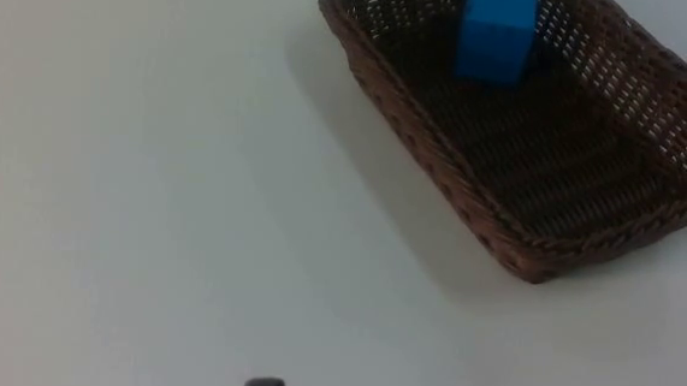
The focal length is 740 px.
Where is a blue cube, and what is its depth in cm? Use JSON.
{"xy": [499, 31], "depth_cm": 52.4}
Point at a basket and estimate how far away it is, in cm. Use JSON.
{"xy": [424, 160], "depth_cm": 51.2}
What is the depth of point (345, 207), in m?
0.506
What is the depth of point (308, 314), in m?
0.454
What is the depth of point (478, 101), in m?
0.552
